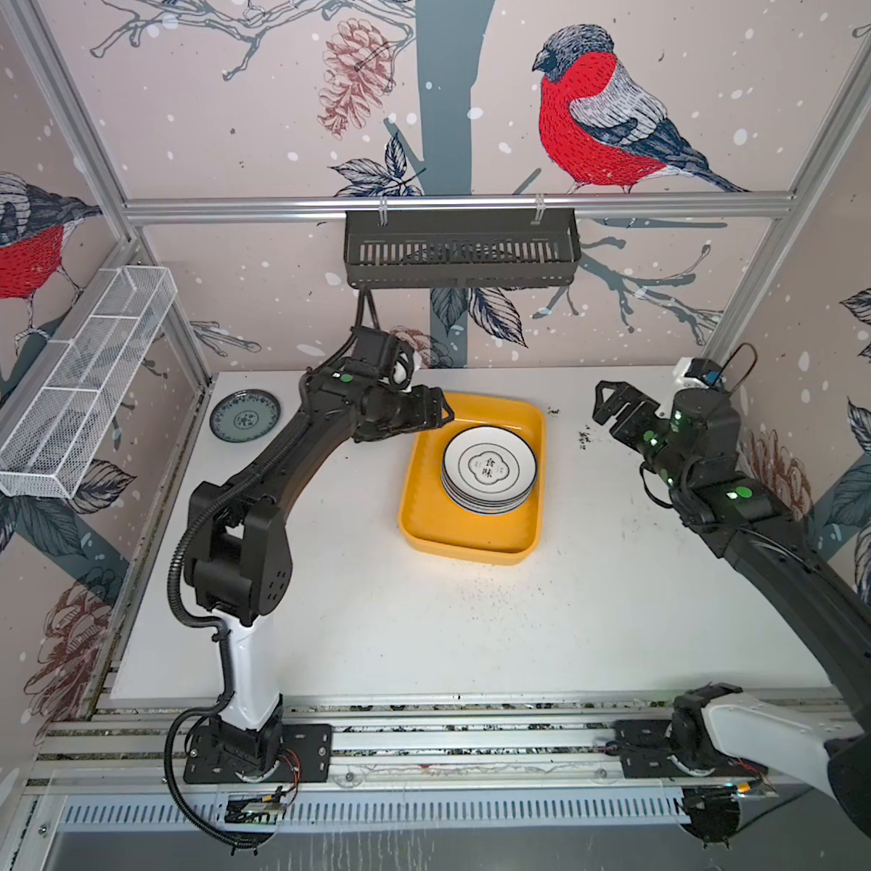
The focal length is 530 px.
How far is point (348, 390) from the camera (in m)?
0.661
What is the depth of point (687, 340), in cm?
121.0
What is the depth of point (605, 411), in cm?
70.4
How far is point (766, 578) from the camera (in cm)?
57.9
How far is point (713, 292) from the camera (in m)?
1.105
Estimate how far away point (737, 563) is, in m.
0.530
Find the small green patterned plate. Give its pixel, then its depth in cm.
(246, 415), 115.1 cm
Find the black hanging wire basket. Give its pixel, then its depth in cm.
(385, 248), 95.2 cm
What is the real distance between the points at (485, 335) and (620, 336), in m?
0.312
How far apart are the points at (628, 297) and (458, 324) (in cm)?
36.8
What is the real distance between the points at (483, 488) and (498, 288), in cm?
43.0
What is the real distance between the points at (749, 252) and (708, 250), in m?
0.081
